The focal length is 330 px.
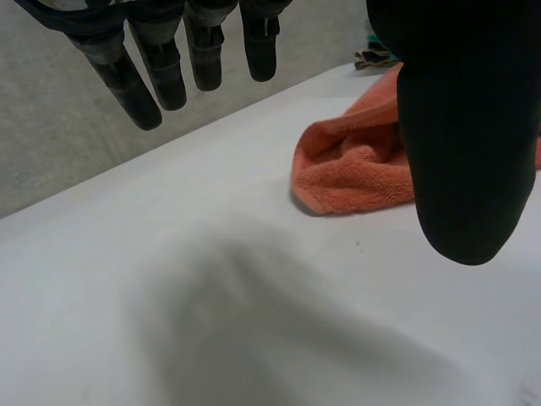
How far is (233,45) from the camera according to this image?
71.5 centimetres

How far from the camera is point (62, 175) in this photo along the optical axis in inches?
22.27

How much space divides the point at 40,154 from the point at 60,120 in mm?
64

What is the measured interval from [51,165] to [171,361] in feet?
1.71

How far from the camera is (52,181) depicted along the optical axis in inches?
21.96

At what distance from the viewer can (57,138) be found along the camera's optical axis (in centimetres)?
54.9

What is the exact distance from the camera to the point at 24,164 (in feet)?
1.74

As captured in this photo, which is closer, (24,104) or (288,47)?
(24,104)

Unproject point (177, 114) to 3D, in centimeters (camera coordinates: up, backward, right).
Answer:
(18.5, -67.2, -18.9)

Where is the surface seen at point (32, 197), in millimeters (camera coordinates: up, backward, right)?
(14, -542, -394)

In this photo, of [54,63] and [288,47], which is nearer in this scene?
[54,63]

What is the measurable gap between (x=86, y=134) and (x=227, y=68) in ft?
1.04

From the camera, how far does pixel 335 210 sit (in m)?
0.25

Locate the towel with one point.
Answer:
(354, 166)

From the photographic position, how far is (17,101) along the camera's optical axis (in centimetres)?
50.3

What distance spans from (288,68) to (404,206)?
26.59 inches

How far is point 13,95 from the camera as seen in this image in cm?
49.8
